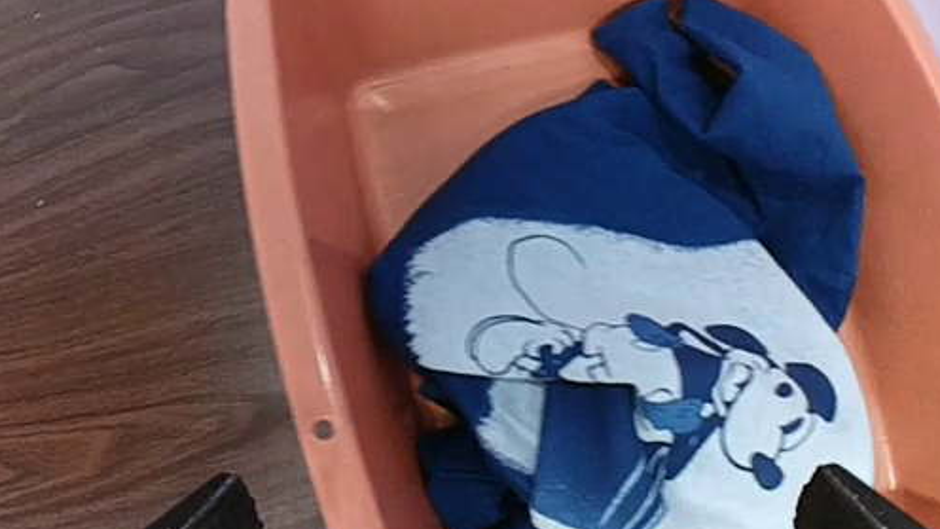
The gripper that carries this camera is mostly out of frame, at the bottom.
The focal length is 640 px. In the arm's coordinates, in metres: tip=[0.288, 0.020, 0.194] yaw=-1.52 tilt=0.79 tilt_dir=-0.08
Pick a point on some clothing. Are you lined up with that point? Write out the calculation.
Clothing: at (616, 292)
Spot straight below the gripper: (486, 464)
Error right in the picture: about 0.047 m
Error up in the picture: about 0.060 m
Picture right, in the arm's axes = (cos(yaw), sin(yaw)) = (cos(-1.52), sin(-1.52)) = (0.051, -0.999)
Picture up, in the arm's axes = (-sin(yaw), cos(yaw)) = (0.999, 0.051)
Move = error right * picture right + error up * picture up = 0.047 * (0.051, -0.999) + 0.060 * (0.999, 0.051) = (0.062, -0.044) m
Goal = tip + move = (0.288, 0.020) + (0.062, -0.044) = (0.350, -0.024) m
Length of the move = sqrt(0.062^2 + (-0.044)^2) = 0.076 m
Lined up (within 0.02 m)? 0.076 >= 0.02, so no
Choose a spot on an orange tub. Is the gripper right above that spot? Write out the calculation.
Orange tub: at (415, 8)
Spot straight below the gripper: (486, 464)
Error right in the picture: about -0.030 m
Error up in the picture: about 0.189 m
Picture right, in the arm's axes = (cos(yaw), sin(yaw)) = (cos(-1.52), sin(-1.52)) = (0.051, -0.999)
Picture up, in the arm's axes = (-sin(yaw), cos(yaw)) = (0.999, 0.051)
Move = error right * picture right + error up * picture up = -0.030 * (0.051, -0.999) + 0.189 * (0.999, 0.051) = (0.187, 0.040) m
Goal = tip + move = (0.288, 0.020) + (0.187, 0.040) = (0.475, 0.060) m
Length of the move = sqrt(0.187^2 + 0.040^2) = 0.191 m
Lined up (within 0.02 m)? 0.191 >= 0.02, so no
